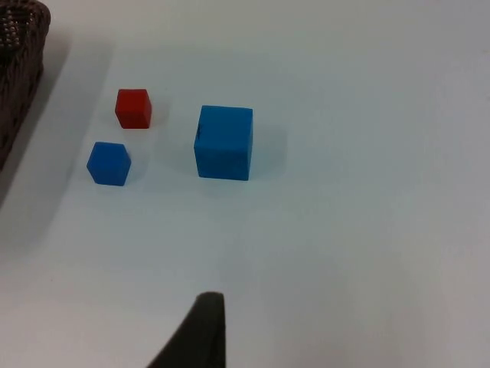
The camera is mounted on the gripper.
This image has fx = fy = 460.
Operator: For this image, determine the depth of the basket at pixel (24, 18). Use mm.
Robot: Estimated at 492 mm.
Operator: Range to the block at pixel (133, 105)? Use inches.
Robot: It's 18.7 in away.
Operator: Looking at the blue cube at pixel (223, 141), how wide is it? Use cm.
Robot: 5.2 cm or so.
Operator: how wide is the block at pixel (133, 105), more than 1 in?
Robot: Yes.
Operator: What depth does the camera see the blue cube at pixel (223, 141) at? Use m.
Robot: Looks like 0.413 m.
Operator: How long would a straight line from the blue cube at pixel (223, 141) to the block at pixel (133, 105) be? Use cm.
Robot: Around 12.1 cm.
